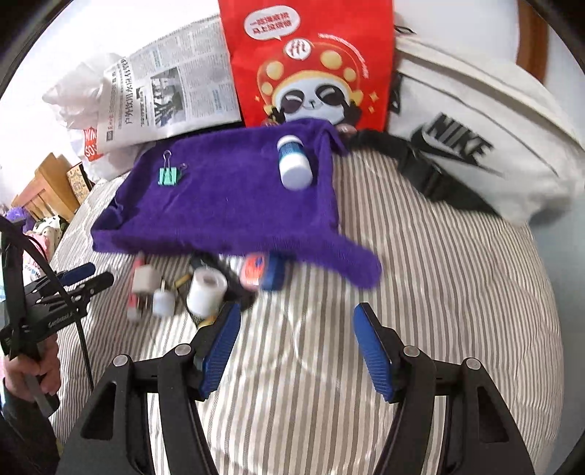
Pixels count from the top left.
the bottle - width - 35 millimeters
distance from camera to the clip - 295 millimeters
